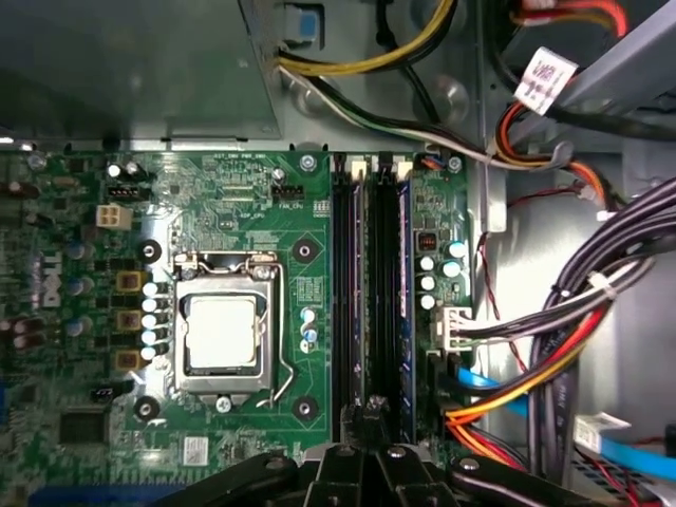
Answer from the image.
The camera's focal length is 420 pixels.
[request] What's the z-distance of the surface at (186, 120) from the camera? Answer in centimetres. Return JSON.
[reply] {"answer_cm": 19}
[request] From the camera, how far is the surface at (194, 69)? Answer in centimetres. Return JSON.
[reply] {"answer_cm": 14}
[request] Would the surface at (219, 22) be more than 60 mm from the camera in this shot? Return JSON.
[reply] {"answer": true}
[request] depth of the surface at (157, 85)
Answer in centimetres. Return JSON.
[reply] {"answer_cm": 16}
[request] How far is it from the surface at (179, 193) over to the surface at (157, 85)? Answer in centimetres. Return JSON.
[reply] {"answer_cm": 6}
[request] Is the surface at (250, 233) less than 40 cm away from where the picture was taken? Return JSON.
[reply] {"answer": true}
